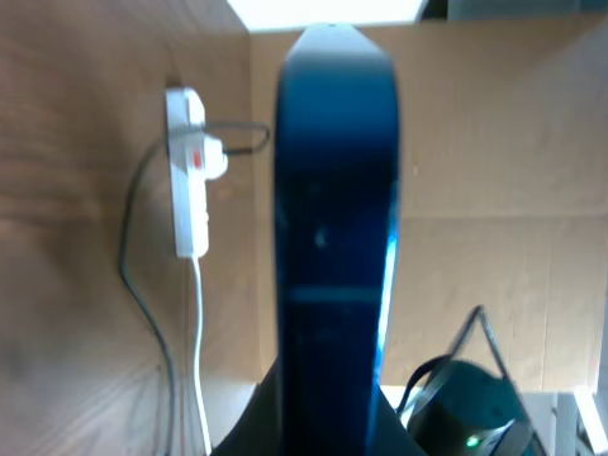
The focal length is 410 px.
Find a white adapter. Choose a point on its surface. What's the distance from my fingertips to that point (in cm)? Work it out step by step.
Where the fingertips would meet: at (319, 373), depth ~ 9.5 cm
White adapter: at (198, 158), depth ~ 48.9 cm
Ahead = object depth - fingertip depth = 48.9 - 9.5 = 39.4 cm
Right of the fingertips ~ -14.8 cm
Down from the fingertips ~ -11.6 cm
Distance = sqrt(ahead**2 + right**2 + down**2) = sqrt(39.4**2 + (-14.8)**2 + (-11.6)**2) = 43.7 cm
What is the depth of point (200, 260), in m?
0.61
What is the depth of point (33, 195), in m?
0.29
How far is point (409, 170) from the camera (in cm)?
91.8
